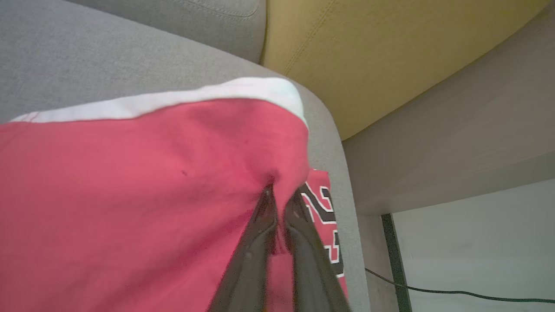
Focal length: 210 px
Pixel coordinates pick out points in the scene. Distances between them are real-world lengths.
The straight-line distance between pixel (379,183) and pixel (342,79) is 0.298m.
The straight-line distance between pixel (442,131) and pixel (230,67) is 0.408m.
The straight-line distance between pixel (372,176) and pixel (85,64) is 0.572m.
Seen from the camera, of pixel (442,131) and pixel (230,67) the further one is pixel (442,131).
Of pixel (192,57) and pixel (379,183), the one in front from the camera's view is pixel (192,57).
